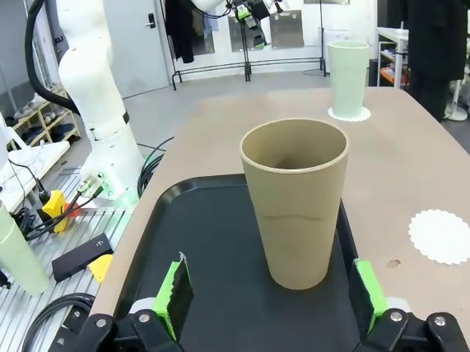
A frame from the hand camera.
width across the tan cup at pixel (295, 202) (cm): 7.1
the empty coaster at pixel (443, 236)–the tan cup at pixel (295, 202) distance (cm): 24.2
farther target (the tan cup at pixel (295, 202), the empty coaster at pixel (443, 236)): empty coaster
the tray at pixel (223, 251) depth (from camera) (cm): 34.9
